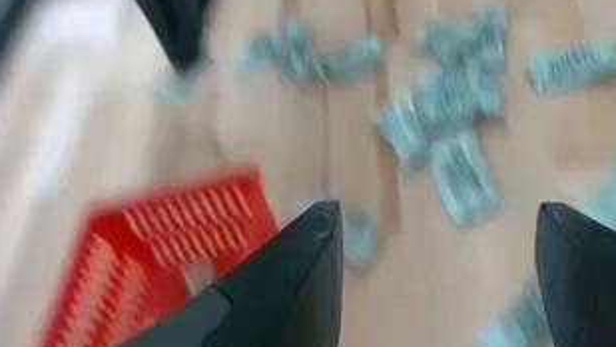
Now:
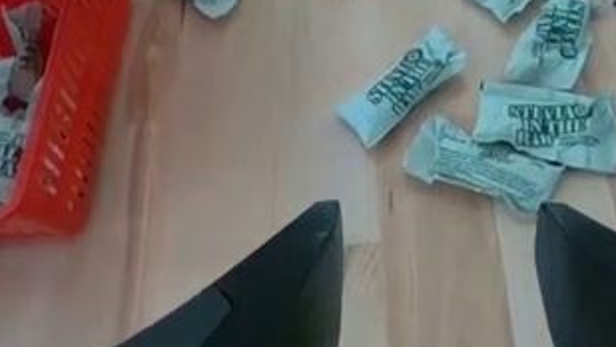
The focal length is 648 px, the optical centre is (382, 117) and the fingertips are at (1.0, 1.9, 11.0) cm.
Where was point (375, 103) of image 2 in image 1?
[507, 333]
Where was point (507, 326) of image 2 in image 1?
out of view
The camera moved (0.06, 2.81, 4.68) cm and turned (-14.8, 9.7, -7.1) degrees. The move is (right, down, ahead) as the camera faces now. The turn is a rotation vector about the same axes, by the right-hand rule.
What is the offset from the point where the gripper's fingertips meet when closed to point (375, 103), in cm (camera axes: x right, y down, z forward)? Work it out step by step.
In image 1: (507, 333)
Lens distortion: small
Without the rotation = (507, 333) rotated by (14.8, -9.7, 7.1) degrees = (376, 163)
Parallax in y = 163 - 103 = 60 px
Pixels from centre = 163 - 117 = 46 px
Depth = (focal length · move down - pixels from centre · move ahead) / parallax = (648 · 2.81 - 46 · 4.68) / 60 = (1820.88 - 215.28) / 60 = 1605.6 / 60 = 26.8 cm
Right of the camera = (x - centre x) · depth / focal length = (375 - 382) · 26.8 / 648 = -0.3 cm
Down from the camera = (y - centre y) · depth / focal length = (103 - 117) · 26.8 / 648 = -0.6 cm
From the fingertips = (right, down, depth) - fingertips = (-0.3, -0.6, 26.8) - (1.0, 1.9, 11.0) = (-1.3, -2.5, 15.8) cm
Between the fingers? no
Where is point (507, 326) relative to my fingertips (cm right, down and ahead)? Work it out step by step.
In image 1: out of view, so can't triangulate
Estimated depth ≈ 22.1 cm
Right of the camera = (x - centre x) · depth / focal length = (507 - 382) · 22.1 / 648 = 4.3 cm
Down from the camera = (y - centre y) · depth / focal length = (326 - 117) · 22.1 / 648 = 7.1 cm
From the fingertips = (right, down, depth) - fingertips = (4.3, 7.1, 22.1) - (1.0, 1.9, 11.0) = (3.3, 5.2, 11.1) cm
Between the fingers? no
